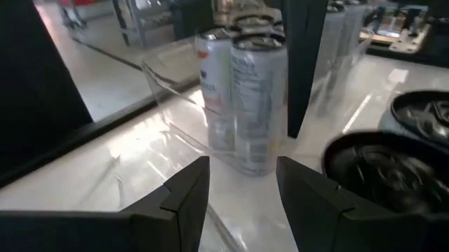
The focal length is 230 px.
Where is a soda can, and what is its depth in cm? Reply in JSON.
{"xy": [255, 23], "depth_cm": 26.2}
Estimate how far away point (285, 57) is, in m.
0.215
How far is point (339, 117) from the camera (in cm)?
37.3
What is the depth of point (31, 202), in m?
0.273
